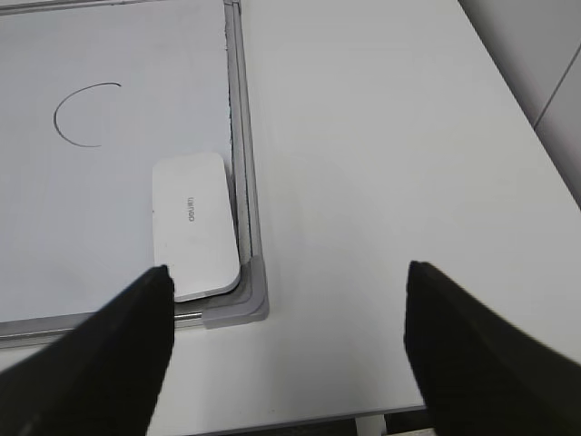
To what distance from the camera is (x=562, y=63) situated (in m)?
0.392

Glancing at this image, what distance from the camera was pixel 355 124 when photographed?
41.6 cm

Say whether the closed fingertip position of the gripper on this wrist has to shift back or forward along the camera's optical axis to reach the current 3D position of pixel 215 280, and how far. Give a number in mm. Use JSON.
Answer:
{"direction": "forward", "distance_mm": 169}

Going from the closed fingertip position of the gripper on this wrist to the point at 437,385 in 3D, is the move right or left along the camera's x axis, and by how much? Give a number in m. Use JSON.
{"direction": "right", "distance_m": 0.033}

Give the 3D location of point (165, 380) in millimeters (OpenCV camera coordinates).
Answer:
(-79, 111, 279)

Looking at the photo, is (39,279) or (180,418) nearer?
(180,418)

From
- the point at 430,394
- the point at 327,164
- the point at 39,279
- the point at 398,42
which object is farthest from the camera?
the point at 398,42

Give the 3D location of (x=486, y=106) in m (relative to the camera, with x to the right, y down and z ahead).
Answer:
(0.183, -0.090, 0.425)

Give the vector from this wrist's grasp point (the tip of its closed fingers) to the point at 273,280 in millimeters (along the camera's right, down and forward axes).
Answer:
(-12, 31, 198)

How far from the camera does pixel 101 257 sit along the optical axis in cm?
33.0

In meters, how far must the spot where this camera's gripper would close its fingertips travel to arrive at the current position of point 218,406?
0.181

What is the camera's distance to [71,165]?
39.1 centimetres

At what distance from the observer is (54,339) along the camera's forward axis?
0.292 metres

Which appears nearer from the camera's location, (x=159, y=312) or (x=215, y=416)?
(x=159, y=312)

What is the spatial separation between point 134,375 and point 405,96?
39.8 centimetres

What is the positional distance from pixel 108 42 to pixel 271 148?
0.834 feet

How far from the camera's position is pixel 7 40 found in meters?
0.517

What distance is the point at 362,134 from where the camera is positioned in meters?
0.408

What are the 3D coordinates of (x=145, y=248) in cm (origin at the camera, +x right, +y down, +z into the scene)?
(-11.0, 3.5, 33.4)

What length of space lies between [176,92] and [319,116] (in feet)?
0.479

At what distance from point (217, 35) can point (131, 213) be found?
0.252 metres

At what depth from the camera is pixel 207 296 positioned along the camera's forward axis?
11.65 inches

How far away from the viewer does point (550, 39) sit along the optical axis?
40.5 centimetres

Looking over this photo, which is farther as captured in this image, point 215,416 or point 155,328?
point 215,416

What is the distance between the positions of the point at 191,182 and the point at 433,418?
0.274m

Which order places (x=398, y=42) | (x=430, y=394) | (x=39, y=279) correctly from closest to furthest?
1. (x=430, y=394)
2. (x=39, y=279)
3. (x=398, y=42)

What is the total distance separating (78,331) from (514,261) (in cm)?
30.9
